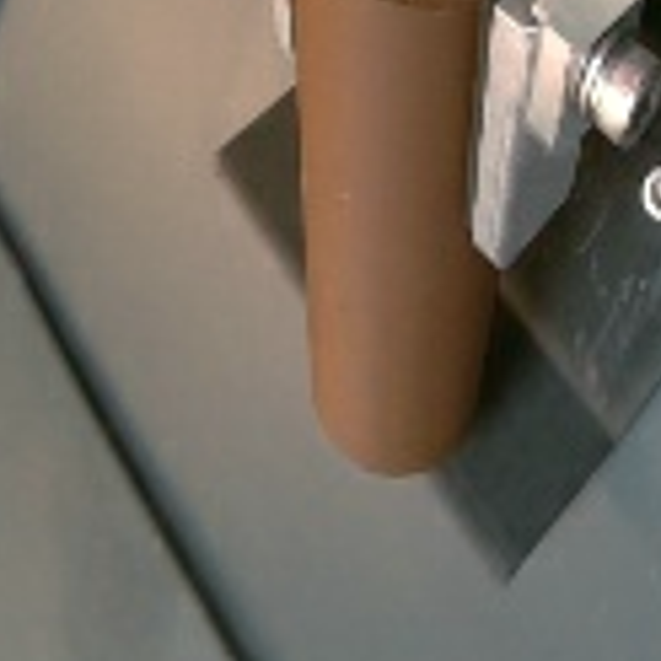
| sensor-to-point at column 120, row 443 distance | 34 cm |
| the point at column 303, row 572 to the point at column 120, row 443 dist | 9 cm |
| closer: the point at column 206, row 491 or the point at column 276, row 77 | the point at column 276, row 77 |
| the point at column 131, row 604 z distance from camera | 31 cm |
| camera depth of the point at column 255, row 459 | 30 cm |
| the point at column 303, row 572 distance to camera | 29 cm |
